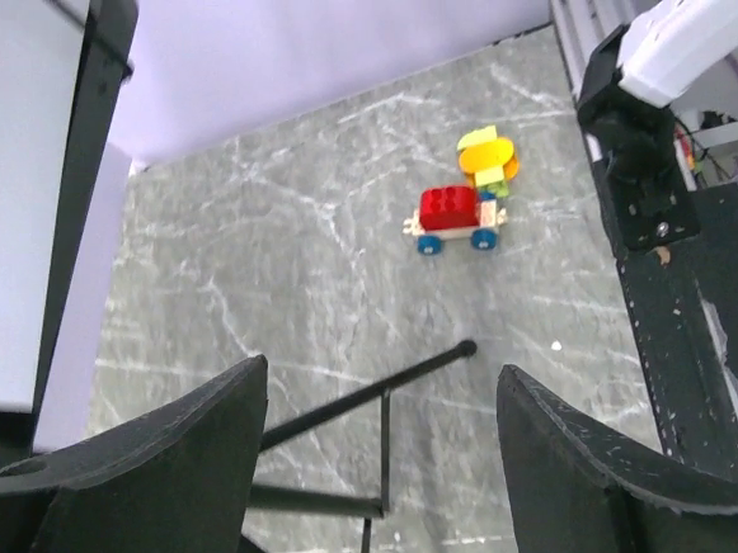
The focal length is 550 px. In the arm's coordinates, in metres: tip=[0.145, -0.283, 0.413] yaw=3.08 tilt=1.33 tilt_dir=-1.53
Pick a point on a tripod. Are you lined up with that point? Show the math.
Tripod: pixel (272, 497)
Where the gripper would land if it went straight down: (563, 502)
Gap right in the picture ≈ -0.173 m
Gap up in the picture ≈ -0.011 m
Picture right, in the arm's axes = (cos(yaw), sin(yaw)) = (cos(3.08), sin(3.08)) = (-0.998, 0.062)
Picture up, in the arm's axes = (-sin(yaw), cos(yaw)) = (-0.062, -0.998)
Move = gap right × picture right + gap up × picture up = -0.173 × (-0.998, 0.062) + (-0.011) × (-0.062, -0.998) = (0.173, 0.000) m
New position = tip + move = (0.145, -0.283) + (0.173, 0.000) = (0.318, -0.283) m
Length of the move = √(0.173² + 0.000²) = 0.173 m
Lined up (within 0.02 m)? 0.173 ≥ 0.02, so no
